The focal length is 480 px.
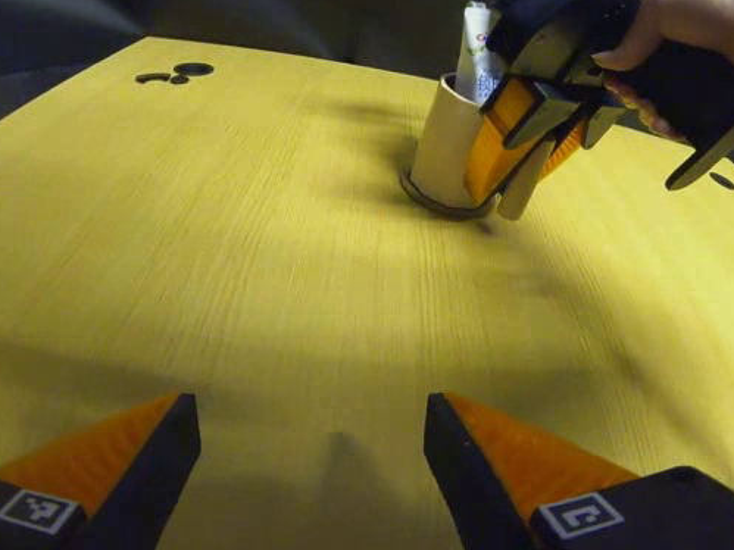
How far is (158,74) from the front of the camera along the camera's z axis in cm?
48.0

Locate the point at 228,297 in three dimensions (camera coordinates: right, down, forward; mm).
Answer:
(-82, 17, 273)

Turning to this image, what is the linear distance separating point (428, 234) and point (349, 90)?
304mm

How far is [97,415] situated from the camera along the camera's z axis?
0.20 metres

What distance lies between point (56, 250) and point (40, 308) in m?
0.06

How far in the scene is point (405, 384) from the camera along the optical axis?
0.838ft

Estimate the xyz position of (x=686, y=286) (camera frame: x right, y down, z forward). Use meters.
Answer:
(0.308, 0.027, 0.381)

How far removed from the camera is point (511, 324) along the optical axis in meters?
0.31

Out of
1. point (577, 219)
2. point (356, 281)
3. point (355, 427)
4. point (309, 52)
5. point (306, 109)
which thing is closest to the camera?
point (355, 427)

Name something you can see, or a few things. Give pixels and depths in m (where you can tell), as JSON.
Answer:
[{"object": "beige cup", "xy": [444, 149], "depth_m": 0.351}, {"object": "white toothpaste tube", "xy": [475, 50]}]

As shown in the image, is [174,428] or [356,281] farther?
[356,281]

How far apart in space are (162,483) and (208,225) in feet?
0.78

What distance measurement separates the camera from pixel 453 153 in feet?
1.14

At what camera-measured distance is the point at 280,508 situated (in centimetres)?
18.7

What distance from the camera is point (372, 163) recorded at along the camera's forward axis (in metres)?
0.43

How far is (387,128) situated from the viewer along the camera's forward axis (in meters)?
0.49

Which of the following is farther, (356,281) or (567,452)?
(356,281)

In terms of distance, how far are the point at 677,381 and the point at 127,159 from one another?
1.588 ft
